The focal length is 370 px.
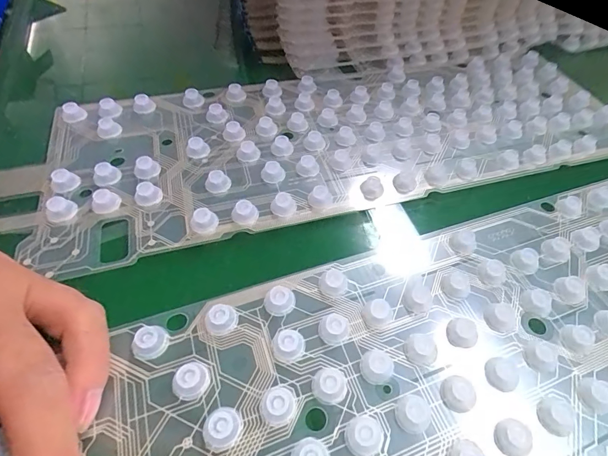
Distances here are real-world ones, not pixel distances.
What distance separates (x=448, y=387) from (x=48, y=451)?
0.400 ft

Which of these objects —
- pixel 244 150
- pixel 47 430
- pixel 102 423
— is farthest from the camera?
pixel 244 150

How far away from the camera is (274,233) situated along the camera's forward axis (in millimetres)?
176

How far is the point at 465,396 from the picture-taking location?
0.420 ft

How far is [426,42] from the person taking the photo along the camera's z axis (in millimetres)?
265

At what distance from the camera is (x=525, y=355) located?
5.37 inches

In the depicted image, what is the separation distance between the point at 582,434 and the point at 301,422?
0.097 m

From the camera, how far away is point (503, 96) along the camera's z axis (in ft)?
0.800

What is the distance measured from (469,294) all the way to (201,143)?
15.4cm

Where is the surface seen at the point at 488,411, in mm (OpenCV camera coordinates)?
(64, 64, 125)

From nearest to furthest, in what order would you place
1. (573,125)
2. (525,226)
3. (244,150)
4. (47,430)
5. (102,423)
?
(47,430) → (102,423) → (525,226) → (244,150) → (573,125)

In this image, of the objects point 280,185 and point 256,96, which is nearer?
point 280,185

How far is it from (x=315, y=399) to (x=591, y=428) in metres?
0.096

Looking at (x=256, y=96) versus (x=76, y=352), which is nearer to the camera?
(x=76, y=352)

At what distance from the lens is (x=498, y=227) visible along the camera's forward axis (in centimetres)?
17.6

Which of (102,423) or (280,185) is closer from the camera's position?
(102,423)

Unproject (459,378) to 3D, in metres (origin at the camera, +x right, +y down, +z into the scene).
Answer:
(0.056, 0.054, 0.132)

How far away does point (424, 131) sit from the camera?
0.713 feet

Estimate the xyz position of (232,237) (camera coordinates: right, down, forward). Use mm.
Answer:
(-32, 4, 174)

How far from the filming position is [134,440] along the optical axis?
124 millimetres

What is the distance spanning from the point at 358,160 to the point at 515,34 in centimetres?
18.8

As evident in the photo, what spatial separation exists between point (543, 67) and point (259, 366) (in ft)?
0.950

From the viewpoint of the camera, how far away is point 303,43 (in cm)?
24.6
